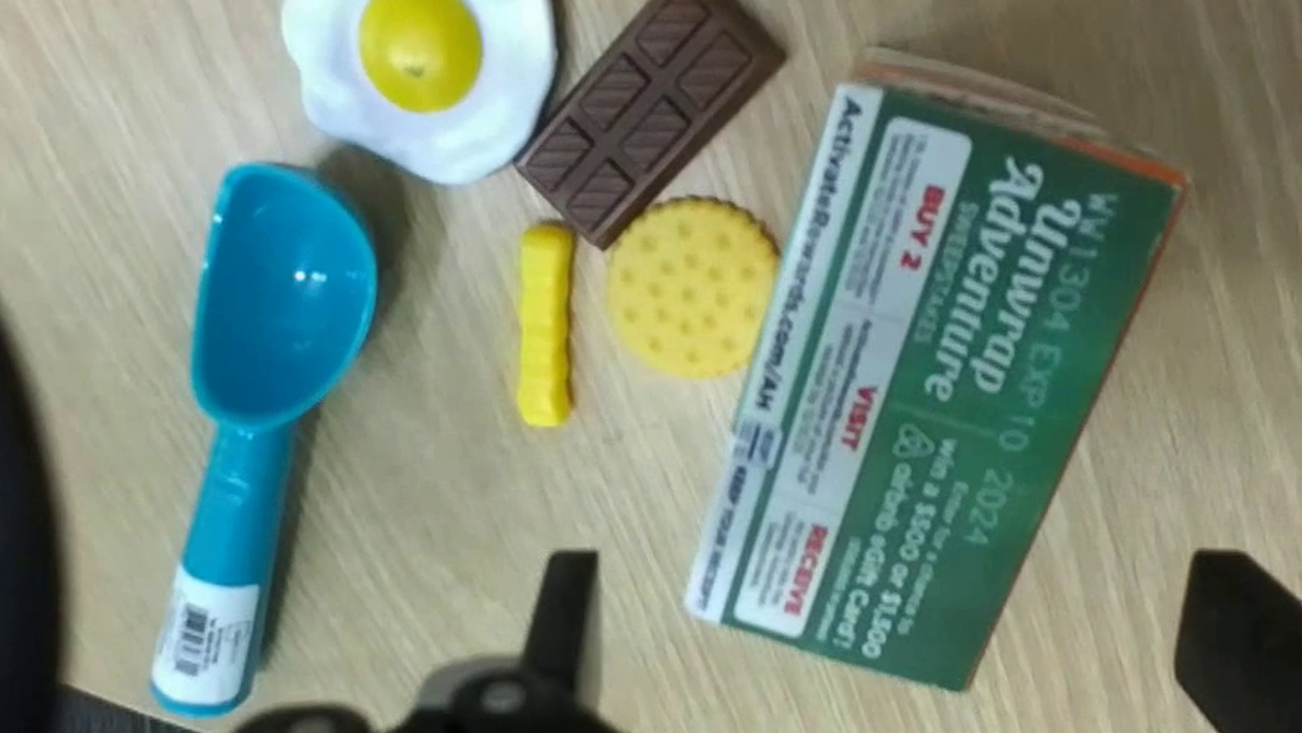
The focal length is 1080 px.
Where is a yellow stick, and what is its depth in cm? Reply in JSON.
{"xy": [546, 328], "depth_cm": 28.5}
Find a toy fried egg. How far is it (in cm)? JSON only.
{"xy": [422, 47], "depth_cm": 26.0}
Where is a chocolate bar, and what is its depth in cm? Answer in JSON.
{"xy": [651, 106], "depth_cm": 25.9}
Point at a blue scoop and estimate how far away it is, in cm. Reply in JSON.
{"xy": [273, 306], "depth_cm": 28.4}
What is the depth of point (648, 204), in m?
0.274
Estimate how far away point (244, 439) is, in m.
0.291
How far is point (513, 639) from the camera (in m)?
0.335
